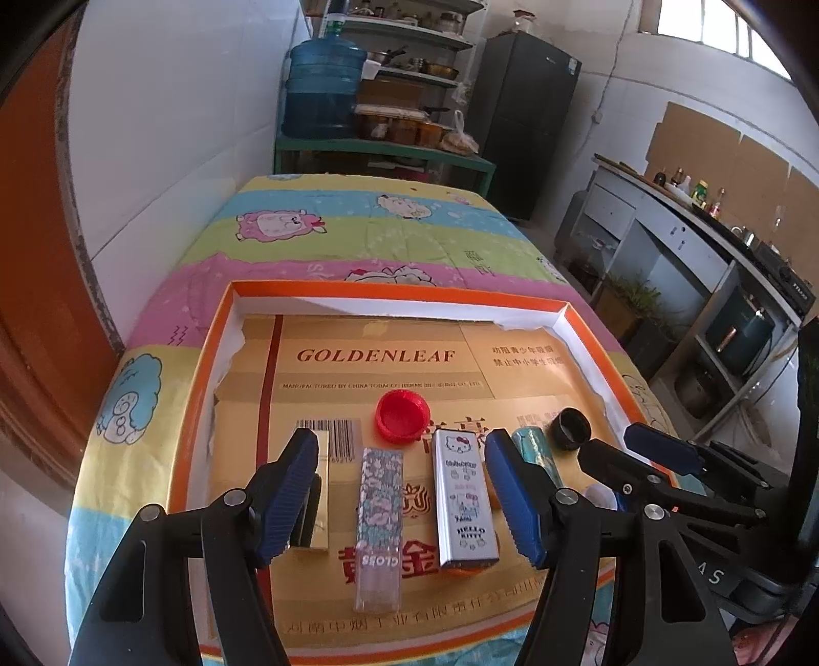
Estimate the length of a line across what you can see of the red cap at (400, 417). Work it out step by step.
Physical span: about 3.1 cm
Edges: (373, 417), (430, 417)
Span in pixels = 430 - 373 = 57 px
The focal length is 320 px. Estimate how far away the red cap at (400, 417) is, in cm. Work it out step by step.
Depth = focal length * physical span / span in pixels = 320 * 3.1 / 57 = 17.4 cm
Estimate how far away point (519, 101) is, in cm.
150.5
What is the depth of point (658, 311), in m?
1.061
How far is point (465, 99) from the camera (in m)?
1.588
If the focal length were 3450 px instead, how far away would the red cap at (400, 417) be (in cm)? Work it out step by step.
Depth = focal length * physical span / span in pixels = 3450 * 3.1 / 57 = 187.6 cm
